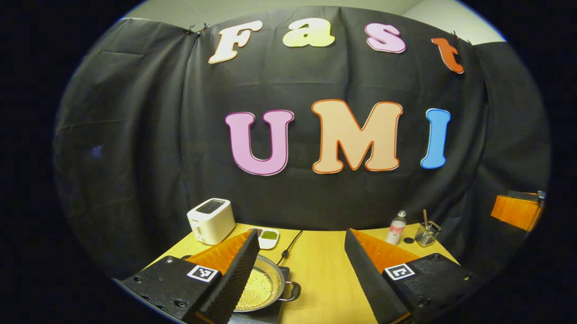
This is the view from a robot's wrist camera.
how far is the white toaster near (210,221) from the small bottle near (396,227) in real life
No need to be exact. around 69 centimetres
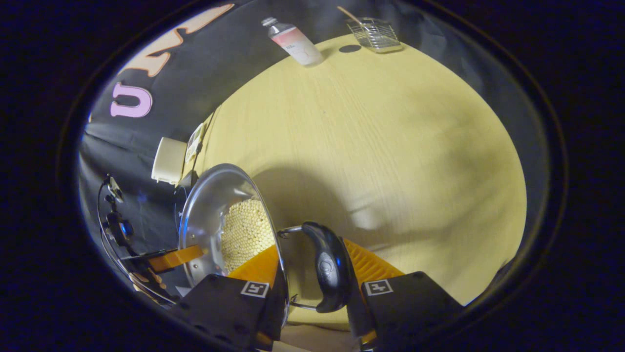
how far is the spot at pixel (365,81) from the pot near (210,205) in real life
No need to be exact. around 38 centimetres
